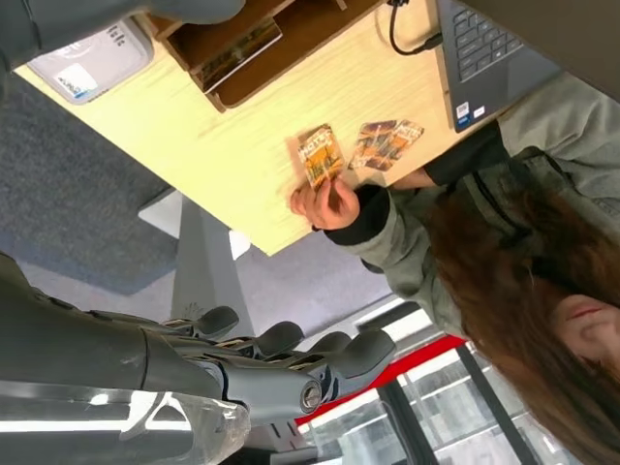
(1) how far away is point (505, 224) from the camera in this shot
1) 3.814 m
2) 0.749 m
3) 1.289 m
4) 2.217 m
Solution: 2
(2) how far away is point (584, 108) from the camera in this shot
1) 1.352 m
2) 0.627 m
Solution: 2
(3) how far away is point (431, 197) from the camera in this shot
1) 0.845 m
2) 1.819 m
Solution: 1
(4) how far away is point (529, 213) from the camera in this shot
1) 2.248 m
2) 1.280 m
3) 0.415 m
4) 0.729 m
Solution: 4
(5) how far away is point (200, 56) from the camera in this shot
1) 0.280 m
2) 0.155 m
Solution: 1
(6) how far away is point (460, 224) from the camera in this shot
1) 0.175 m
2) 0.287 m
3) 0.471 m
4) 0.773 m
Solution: 4
